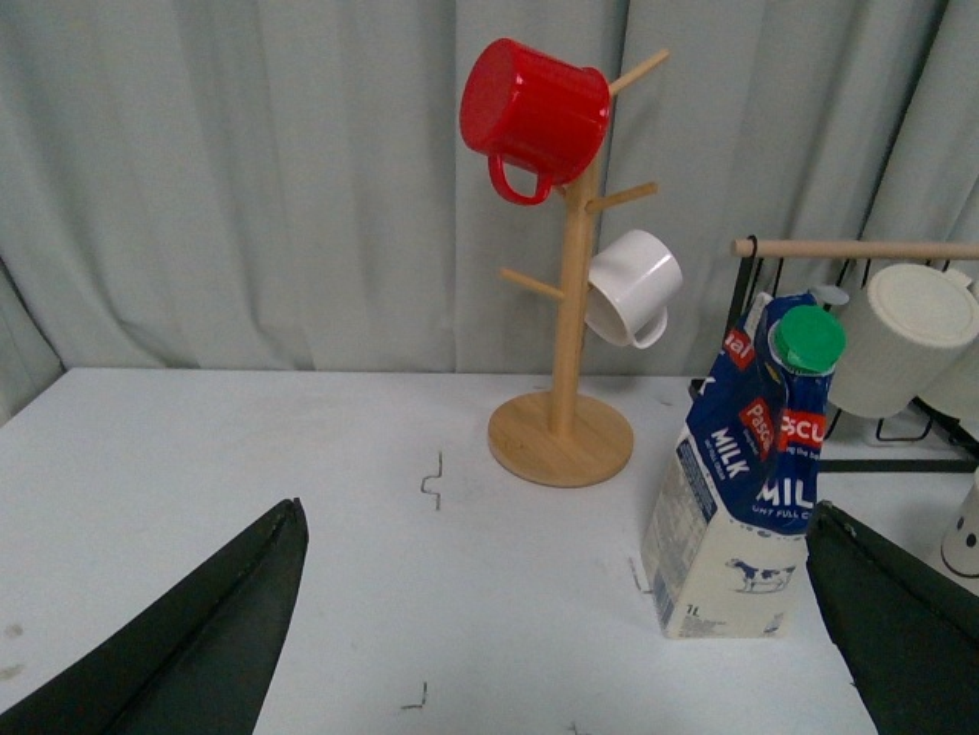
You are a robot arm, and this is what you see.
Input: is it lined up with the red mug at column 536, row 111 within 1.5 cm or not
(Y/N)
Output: N
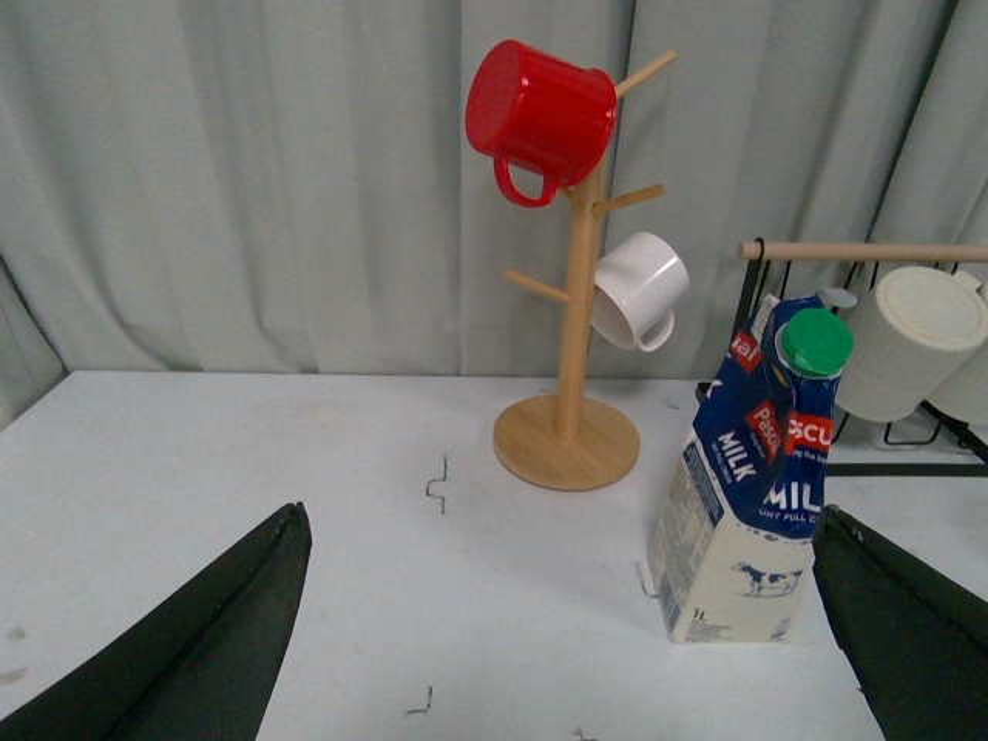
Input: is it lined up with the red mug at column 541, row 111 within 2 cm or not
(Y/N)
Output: N
